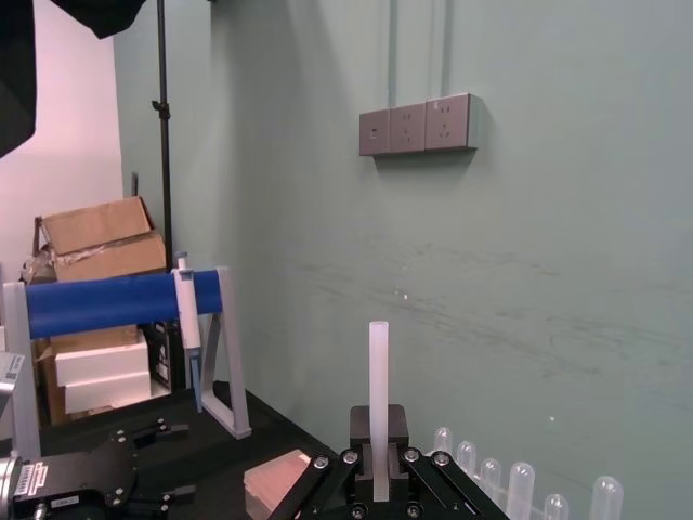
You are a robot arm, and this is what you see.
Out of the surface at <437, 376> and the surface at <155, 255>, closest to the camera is the surface at <437, 376>.
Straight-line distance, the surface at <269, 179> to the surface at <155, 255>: 0.800 metres.
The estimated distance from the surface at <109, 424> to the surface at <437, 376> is 0.597 metres.
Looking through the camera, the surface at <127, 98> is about 2.164 metres away.
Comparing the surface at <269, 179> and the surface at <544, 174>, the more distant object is the surface at <269, 179>.
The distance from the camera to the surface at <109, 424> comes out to 0.725 metres.
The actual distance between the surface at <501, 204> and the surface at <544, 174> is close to 0.081 metres.
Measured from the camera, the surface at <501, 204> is 0.706 metres away.
